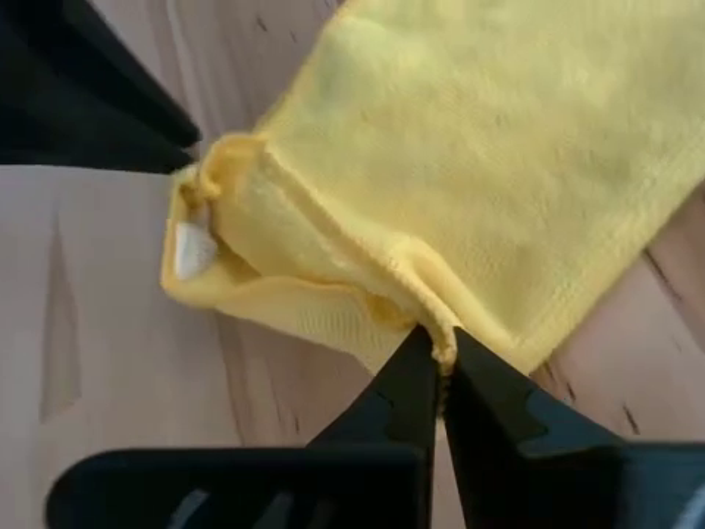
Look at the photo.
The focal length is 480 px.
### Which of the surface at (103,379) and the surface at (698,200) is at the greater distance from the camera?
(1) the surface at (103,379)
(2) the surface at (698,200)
1

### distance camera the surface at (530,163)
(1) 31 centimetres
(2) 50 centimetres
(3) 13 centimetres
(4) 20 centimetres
3

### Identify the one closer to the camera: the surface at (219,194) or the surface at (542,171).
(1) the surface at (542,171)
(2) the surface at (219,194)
1

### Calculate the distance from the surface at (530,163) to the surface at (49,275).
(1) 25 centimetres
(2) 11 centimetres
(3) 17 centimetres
1

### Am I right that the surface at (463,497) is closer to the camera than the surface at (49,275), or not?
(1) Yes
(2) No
1

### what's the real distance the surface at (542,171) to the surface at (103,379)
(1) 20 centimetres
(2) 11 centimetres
1

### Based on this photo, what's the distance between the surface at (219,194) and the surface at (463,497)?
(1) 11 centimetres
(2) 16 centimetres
1

